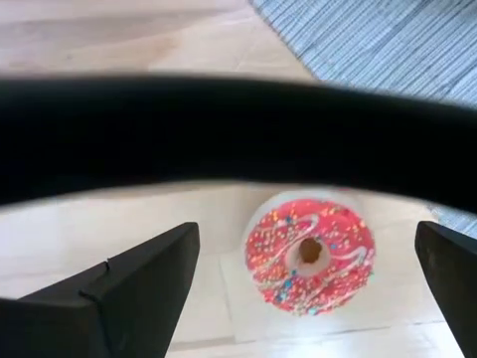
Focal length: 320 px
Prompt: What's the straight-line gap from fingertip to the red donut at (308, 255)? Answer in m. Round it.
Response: 0.02

